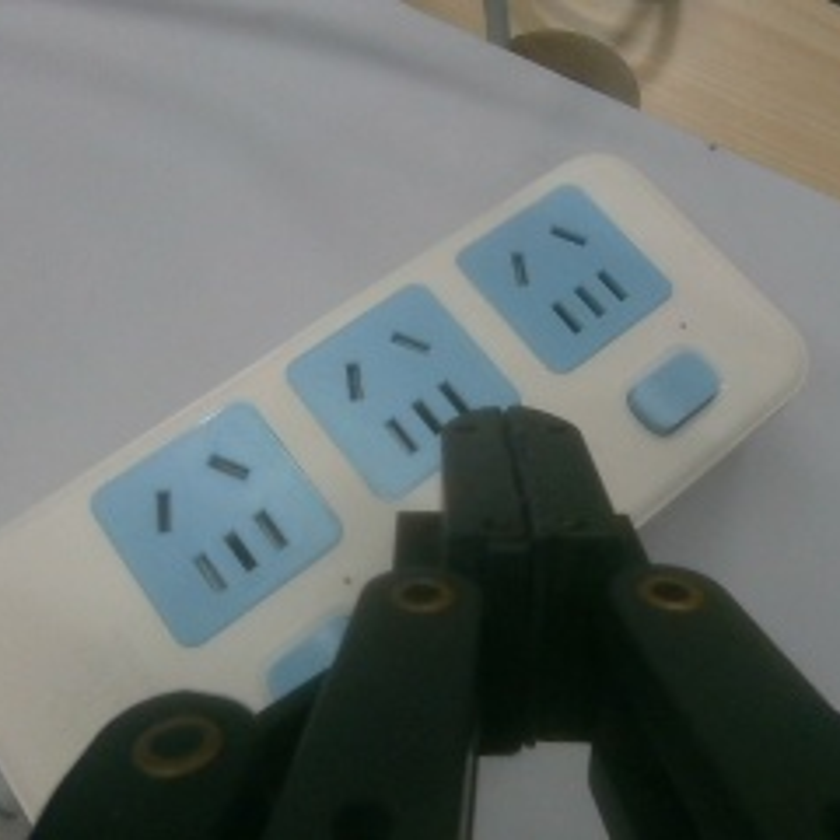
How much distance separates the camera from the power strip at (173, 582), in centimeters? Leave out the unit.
13.2
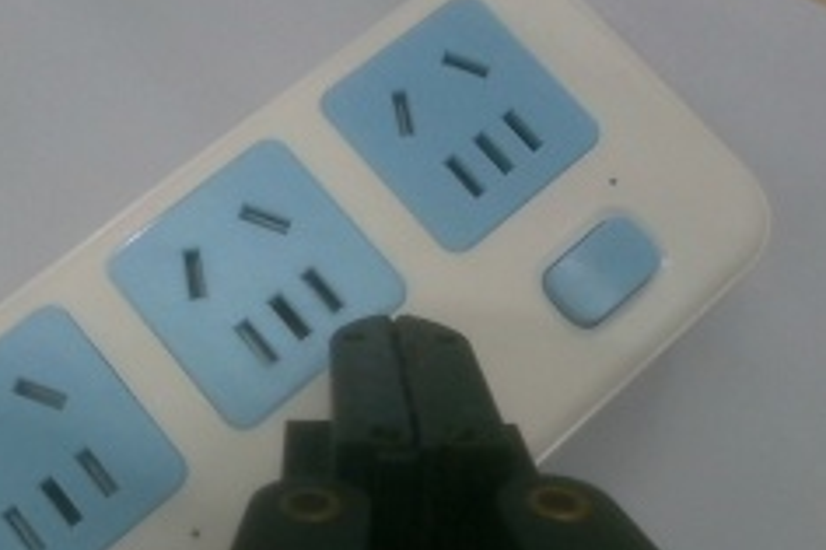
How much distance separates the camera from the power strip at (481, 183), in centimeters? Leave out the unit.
12.0
